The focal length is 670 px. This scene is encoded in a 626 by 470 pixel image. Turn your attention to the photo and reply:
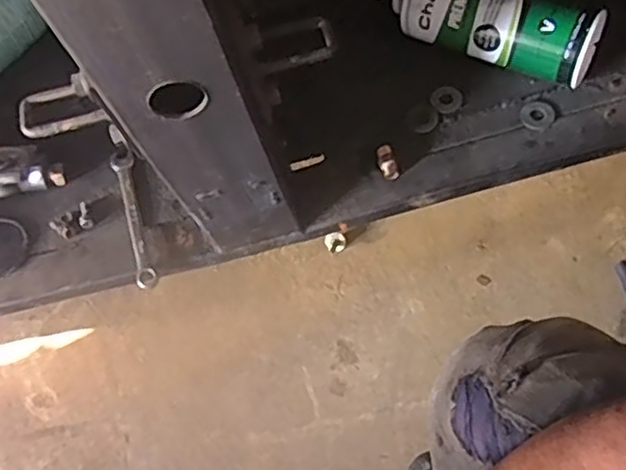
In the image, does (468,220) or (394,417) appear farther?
(468,220)

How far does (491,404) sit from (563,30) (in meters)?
0.299

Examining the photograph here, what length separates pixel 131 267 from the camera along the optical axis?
0.553 m

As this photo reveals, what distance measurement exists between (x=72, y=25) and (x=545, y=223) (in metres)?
0.761

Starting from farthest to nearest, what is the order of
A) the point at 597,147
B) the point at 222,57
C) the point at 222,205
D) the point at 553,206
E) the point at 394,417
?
the point at 553,206, the point at 394,417, the point at 597,147, the point at 222,205, the point at 222,57

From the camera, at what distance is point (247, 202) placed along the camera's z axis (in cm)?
47.8

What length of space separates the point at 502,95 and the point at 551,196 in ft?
1.332

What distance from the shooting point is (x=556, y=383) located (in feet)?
1.305

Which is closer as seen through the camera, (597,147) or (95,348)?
(597,147)

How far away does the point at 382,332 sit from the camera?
89.1 centimetres

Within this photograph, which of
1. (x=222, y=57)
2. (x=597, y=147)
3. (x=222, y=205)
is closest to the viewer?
(x=222, y=57)

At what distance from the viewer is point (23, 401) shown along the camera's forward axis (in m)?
0.924

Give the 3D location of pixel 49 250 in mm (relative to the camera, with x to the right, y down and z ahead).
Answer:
(-216, 13, 564)

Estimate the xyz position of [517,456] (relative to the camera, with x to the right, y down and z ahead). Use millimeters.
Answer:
(113, 122, 366)

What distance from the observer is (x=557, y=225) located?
36.04 inches

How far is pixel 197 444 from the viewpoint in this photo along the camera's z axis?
87.0 cm

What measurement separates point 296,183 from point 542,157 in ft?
0.670

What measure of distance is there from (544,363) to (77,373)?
70.7 cm

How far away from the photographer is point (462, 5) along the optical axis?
0.541 meters

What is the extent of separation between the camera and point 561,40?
1.703 ft

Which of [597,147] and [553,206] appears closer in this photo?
[597,147]

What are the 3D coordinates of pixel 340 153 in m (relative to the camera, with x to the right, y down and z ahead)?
(0.024, -0.070, 0.574)

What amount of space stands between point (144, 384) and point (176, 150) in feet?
1.936
